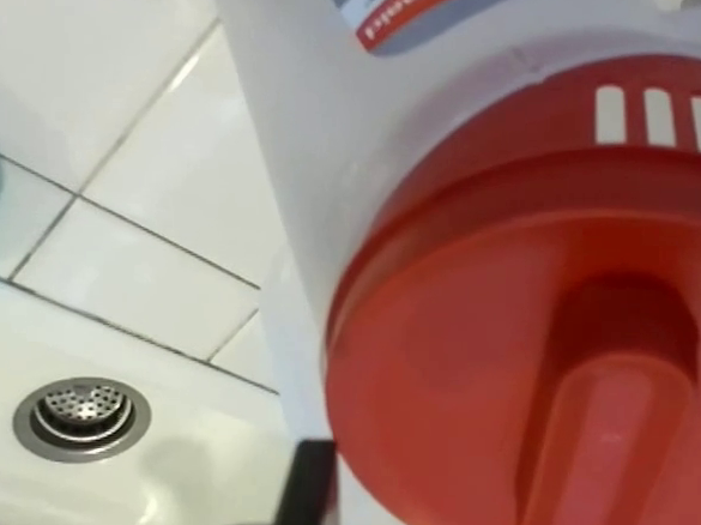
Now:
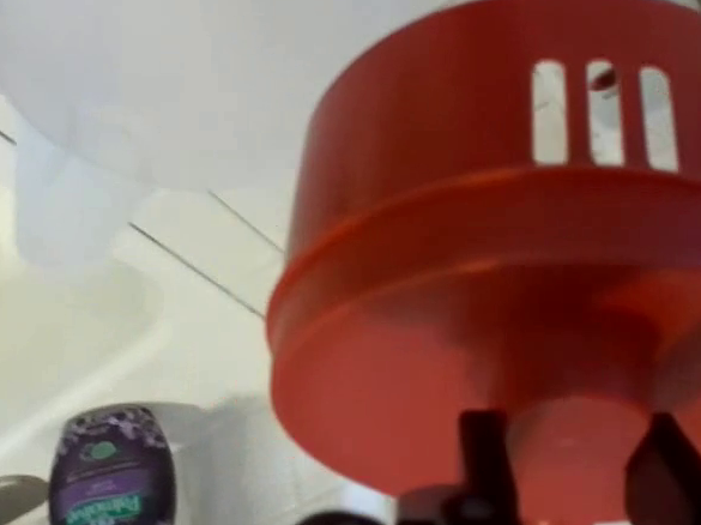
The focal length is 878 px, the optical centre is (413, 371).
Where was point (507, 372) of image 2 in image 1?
moved
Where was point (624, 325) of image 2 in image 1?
moved
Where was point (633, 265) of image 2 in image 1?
moved
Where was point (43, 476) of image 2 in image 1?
out of view
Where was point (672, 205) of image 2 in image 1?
moved
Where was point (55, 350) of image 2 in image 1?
out of view
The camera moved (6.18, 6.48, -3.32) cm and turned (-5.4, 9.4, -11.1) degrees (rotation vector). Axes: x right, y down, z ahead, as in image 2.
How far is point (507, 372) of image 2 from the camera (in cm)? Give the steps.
Same point in image 1: it moved, so can't triangulate
Depth by eye ≈ 15.7 cm
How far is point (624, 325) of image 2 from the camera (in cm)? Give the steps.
Same point in image 1: it moved, so can't triangulate
Depth by eye ≈ 15.0 cm
